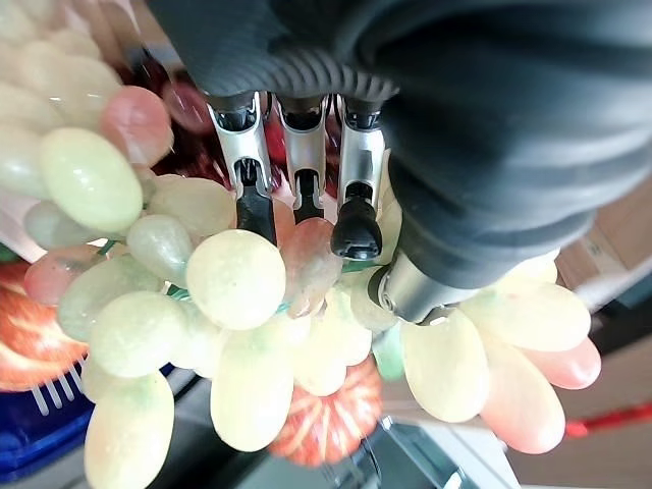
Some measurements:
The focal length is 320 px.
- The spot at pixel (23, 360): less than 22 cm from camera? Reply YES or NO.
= NO
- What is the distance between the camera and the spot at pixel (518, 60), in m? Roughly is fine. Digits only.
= 0.04
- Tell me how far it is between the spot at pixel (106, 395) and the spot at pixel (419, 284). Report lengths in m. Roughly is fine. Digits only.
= 0.10
